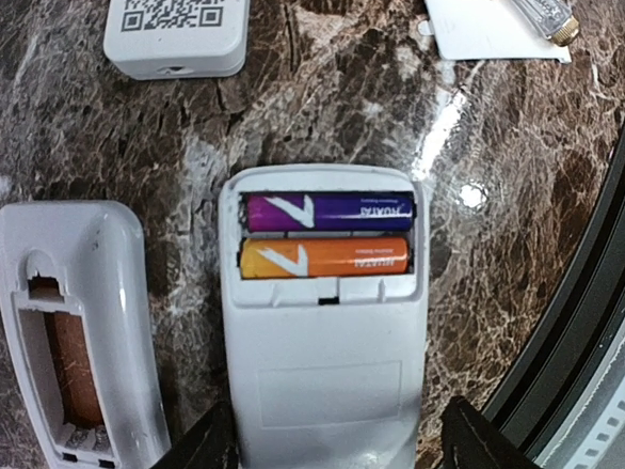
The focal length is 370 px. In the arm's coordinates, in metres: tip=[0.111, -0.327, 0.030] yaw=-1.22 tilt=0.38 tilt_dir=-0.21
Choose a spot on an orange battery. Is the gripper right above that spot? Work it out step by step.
Orange battery: pixel (352, 255)
Where the gripper would land: (340, 418)
Error right in the picture ~ 0.004 m
Error up in the picture ~ 0.046 m
Picture right, in the arm's axes = (cos(yaw), sin(yaw)) = (cos(-1.22), sin(-1.22)) = (0.344, -0.939)
Picture up, in the arm's axes = (-sin(yaw), cos(yaw)) = (0.939, 0.344)
Move = error right * picture right + error up * picture up = 0.004 * (0.344, -0.939) + 0.046 * (0.939, 0.344) = (0.045, 0.012) m
Goal = tip + move = (0.111, -0.327) + (0.045, 0.012) = (0.156, -0.315) m
Distance to move = sqrt(0.045**2 + 0.012**2) = 0.047 m
Lined up (within 0.02 m)? 0.047 >= 0.02, so no
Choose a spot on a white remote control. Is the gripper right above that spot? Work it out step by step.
White remote control: pixel (178, 19)
Where the gripper would land: (340, 418)
Error right in the picture ~ -0.038 m
Error up in the picture ~ 0.105 m
Picture right, in the arm's axes = (cos(yaw), sin(yaw)) = (cos(-1.22), sin(-1.22)) = (0.344, -0.939)
Picture up, in the arm's axes = (-sin(yaw), cos(yaw)) = (0.939, 0.344)
Move = error right * picture right + error up * picture up = -0.038 * (0.344, -0.939) + 0.105 * (0.939, 0.344) = (0.086, 0.072) m
Goal = tip + move = (0.111, -0.327) + (0.086, 0.072) = (0.197, -0.255) m
Distance to move = sqrt(0.086**2 + 0.072**2) = 0.112 m
Lined up (within 0.02 m)? 0.112 >= 0.02, so no
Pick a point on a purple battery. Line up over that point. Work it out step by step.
Purple battery: pixel (273, 212)
Where the gripper would land: (340, 418)
Error right in the picture ~ -0.015 m
Error up in the picture ~ 0.058 m
Picture right, in the arm's axes = (cos(yaw), sin(yaw)) = (cos(-1.22), sin(-1.22)) = (0.344, -0.939)
Picture up, in the arm's axes = (-sin(yaw), cos(yaw)) = (0.939, 0.344)
Move = error right * picture right + error up * picture up = -0.015 * (0.344, -0.939) + 0.058 * (0.939, 0.344) = (0.049, 0.034) m
Goal = tip + move = (0.111, -0.327) + (0.049, 0.034) = (0.160, -0.293) m
Distance to move = sqrt(0.049**2 + 0.034**2) = 0.060 m
Lined up before the move (within 0.02 m)? 0.060 >= 0.02, so no
